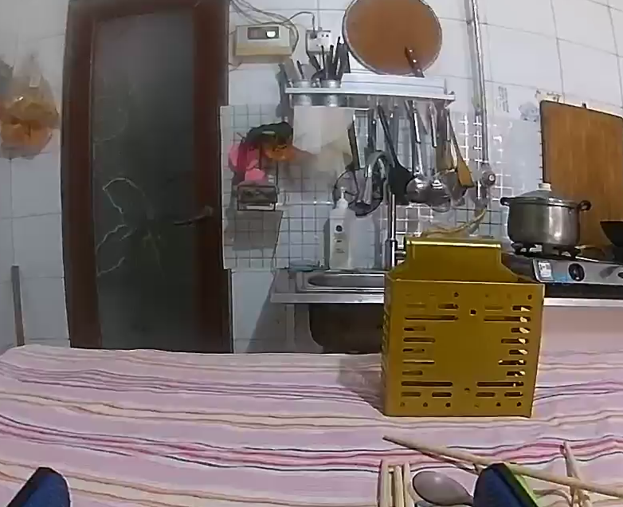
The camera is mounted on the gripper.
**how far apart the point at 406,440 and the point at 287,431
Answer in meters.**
0.10

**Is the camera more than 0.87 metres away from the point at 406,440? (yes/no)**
no

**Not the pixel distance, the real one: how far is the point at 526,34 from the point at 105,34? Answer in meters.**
1.66

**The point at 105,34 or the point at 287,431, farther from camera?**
point at 105,34

